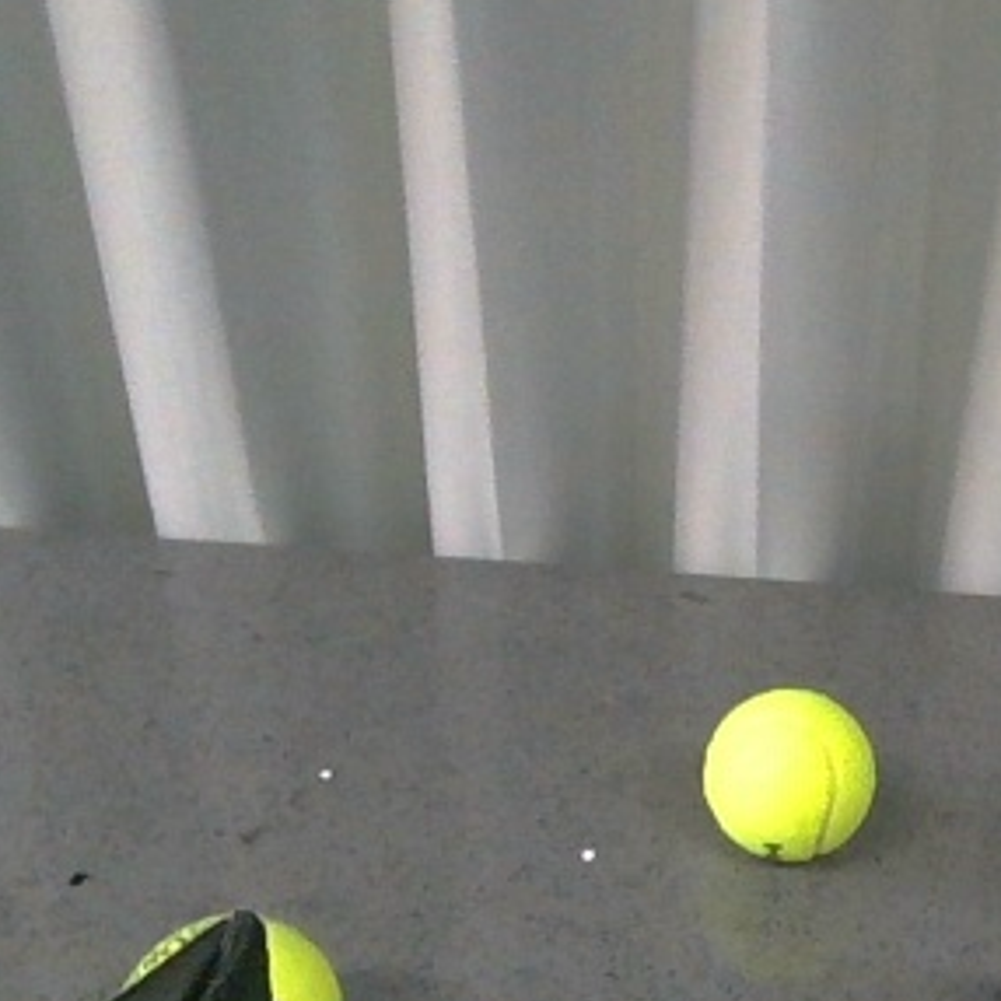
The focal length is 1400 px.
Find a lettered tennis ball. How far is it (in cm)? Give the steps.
Location: (792, 757)
Edges: (789, 691), (789, 862)
Apparent size = 862 - 691 = 171 px
Physical size ≈ 6.6 cm
Depth = focal length × physical size / apparent size = 1400 × 6.6 / 171 = 54.0 cm
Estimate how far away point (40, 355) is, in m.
0.761
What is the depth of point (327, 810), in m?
0.575
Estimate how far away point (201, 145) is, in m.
0.665
